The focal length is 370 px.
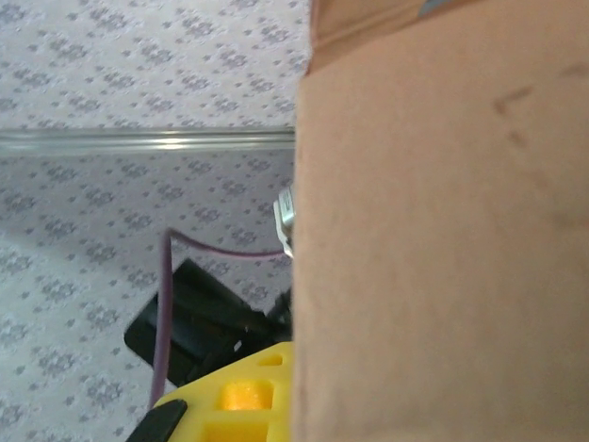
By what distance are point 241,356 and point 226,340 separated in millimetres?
21

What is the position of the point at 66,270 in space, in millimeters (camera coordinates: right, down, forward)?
(-392, 84, 630)

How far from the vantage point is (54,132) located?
0.708m

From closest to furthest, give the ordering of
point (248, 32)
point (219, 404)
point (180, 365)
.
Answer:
1. point (219, 404)
2. point (180, 365)
3. point (248, 32)

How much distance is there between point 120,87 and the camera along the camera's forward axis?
0.660m

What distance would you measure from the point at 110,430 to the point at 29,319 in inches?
8.54

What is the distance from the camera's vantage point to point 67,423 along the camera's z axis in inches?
20.98

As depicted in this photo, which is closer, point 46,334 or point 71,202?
point 46,334

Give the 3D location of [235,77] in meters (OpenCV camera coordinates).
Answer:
(-0.114, -0.274, 0.703)

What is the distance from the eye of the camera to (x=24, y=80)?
1.986 feet

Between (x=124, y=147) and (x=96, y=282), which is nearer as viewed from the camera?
(x=96, y=282)

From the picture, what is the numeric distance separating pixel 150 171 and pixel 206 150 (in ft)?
0.430

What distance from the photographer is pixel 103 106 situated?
689mm

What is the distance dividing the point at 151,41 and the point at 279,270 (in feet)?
1.504

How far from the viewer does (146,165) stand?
2.503 ft

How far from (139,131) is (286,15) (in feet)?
1.236

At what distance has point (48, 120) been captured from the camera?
68.6cm

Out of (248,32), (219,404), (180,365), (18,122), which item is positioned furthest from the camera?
(18,122)

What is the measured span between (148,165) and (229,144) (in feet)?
0.589

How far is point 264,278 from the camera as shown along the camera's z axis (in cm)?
71.1

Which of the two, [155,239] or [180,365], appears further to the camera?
[155,239]

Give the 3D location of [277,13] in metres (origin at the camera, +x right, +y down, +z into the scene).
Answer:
(-0.028, -0.342, 0.602)

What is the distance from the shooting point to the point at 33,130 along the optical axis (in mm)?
696
